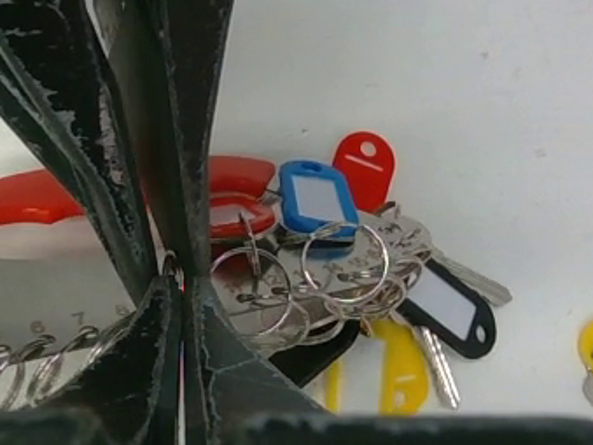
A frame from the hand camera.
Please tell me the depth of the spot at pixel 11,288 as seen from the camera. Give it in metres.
It's 0.15 m away.
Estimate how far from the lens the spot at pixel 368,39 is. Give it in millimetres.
Roughly 266 mm.
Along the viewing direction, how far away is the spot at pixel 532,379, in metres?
Roughly 0.25 m.
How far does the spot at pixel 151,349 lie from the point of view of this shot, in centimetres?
That's 10 cm.
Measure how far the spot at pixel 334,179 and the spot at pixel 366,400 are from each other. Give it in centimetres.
I get 8 cm.
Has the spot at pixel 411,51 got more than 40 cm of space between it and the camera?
no
